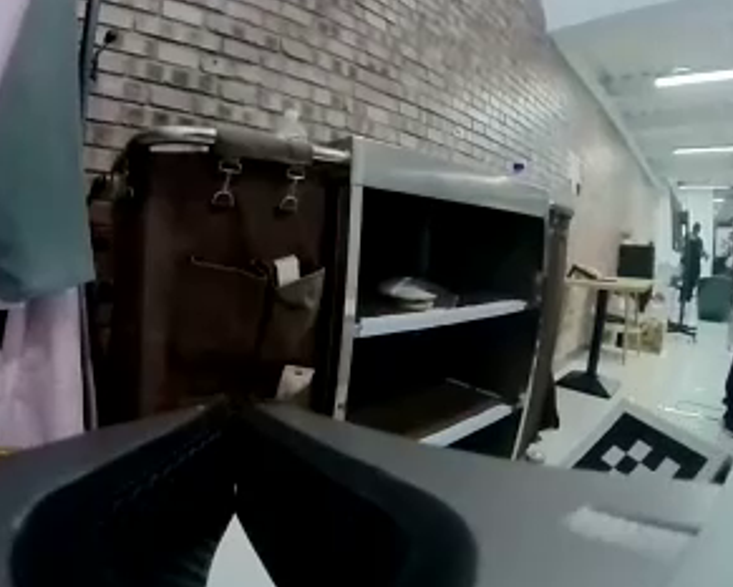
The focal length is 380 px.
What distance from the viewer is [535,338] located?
1.141 metres

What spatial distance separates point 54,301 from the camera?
1.218 feet

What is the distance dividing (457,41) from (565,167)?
5.697ft

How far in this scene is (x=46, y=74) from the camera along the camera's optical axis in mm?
251

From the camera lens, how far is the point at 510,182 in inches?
35.82

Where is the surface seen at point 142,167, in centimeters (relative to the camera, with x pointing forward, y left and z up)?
(43.6, 30.1, 17.0)

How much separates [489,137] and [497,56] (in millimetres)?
527

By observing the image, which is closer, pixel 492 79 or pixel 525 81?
pixel 492 79

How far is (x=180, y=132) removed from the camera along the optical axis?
0.401 meters

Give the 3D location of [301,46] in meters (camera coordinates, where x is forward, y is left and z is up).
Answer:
(1.000, 0.158, 0.746)

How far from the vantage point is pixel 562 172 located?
2916 millimetres

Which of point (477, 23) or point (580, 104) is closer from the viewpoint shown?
point (477, 23)

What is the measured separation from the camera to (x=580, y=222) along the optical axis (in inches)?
131.71

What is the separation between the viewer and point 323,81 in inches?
42.66

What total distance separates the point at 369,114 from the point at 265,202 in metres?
0.900

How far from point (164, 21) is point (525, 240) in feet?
3.797

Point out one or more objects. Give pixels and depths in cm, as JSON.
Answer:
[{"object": "brown trunk", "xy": [212, 265], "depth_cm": 44.8}]

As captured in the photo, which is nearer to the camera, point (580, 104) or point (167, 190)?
point (167, 190)
